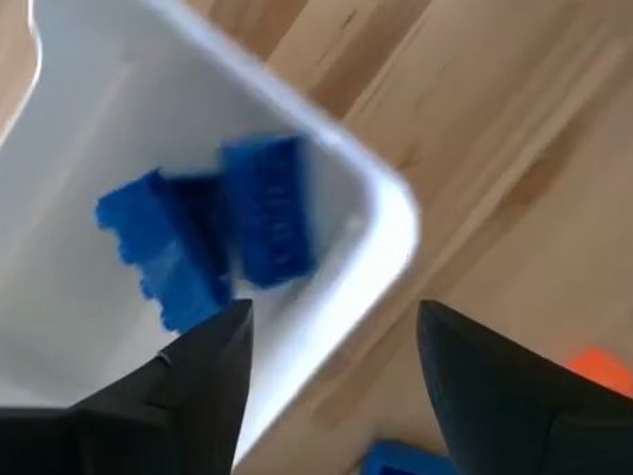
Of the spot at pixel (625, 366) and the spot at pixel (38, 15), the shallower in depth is the spot at pixel (38, 15).
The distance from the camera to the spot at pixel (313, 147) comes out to 21 cm.
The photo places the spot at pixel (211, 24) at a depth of 20 cm.
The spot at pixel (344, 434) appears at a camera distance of 26 cm.
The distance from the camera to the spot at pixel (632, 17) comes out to 21 cm.
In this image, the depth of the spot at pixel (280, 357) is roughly 24 cm.
